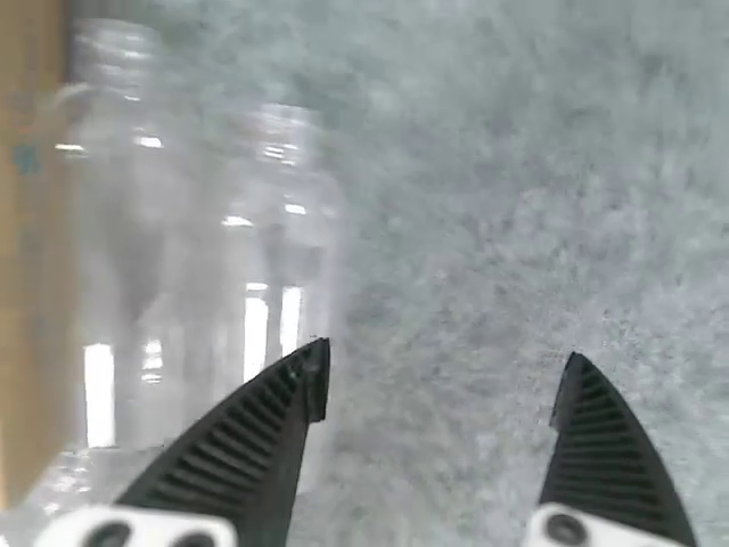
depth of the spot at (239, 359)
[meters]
Its depth is about 0.182 m.

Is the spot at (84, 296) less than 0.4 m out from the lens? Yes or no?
yes

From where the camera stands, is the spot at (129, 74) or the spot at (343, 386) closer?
That's the spot at (129, 74).

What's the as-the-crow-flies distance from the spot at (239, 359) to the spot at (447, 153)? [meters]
Roughly 0.100 m.

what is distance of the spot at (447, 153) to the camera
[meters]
It's roughly 0.166 m from the lens.

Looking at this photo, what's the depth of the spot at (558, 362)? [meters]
Maybe 0.191 m.

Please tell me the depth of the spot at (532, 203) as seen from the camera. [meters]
0.173 m from the camera.

